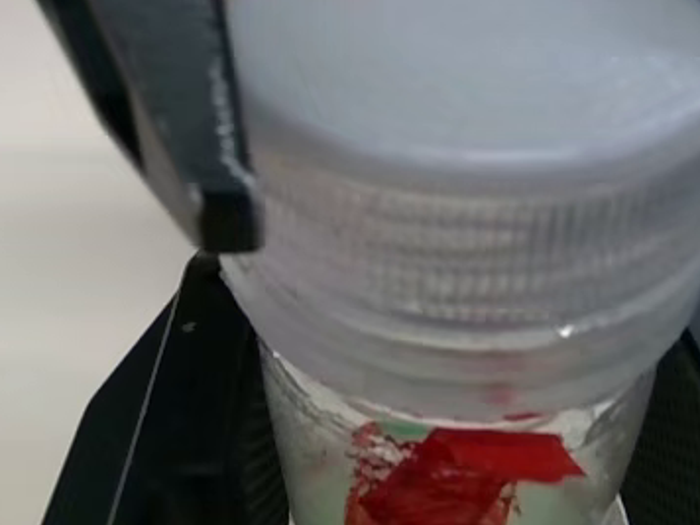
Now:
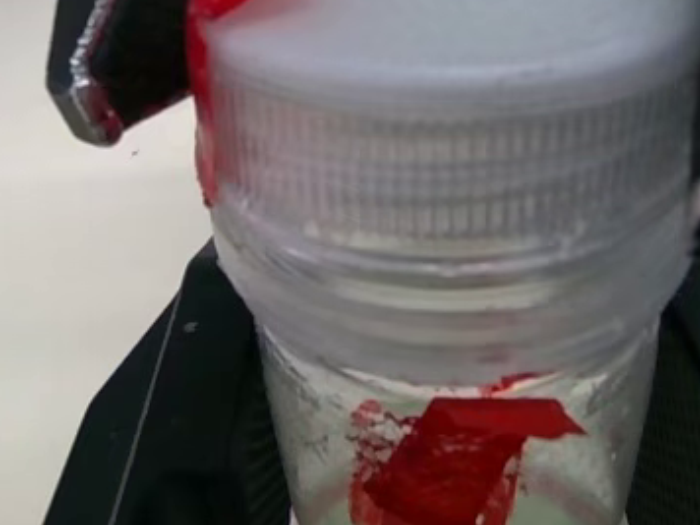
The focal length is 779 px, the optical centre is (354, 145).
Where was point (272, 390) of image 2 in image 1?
on the gripper
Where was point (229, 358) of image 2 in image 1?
on the gripper
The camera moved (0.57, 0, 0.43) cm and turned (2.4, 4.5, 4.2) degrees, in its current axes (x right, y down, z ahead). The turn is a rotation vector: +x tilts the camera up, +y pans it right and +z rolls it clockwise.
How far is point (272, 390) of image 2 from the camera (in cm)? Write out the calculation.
In image 1: it moves with the camera, so can't triangulate
Depth by eye ~ 6.5 cm
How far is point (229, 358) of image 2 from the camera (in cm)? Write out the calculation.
In image 1: it moves with the camera, so can't triangulate
Depth by eye ~ 6.5 cm
